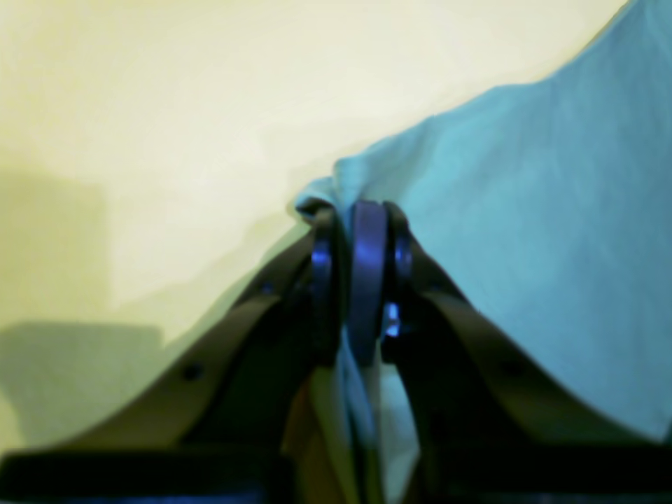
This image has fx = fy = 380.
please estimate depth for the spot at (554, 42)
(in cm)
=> 20.5 cm
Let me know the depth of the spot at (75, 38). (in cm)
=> 11.4 cm
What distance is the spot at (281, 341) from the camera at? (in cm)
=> 8.8 cm
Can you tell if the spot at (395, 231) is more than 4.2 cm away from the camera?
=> Yes
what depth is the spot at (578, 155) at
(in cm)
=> 19.7 cm
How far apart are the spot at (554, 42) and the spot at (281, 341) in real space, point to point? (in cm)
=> 22.4 cm
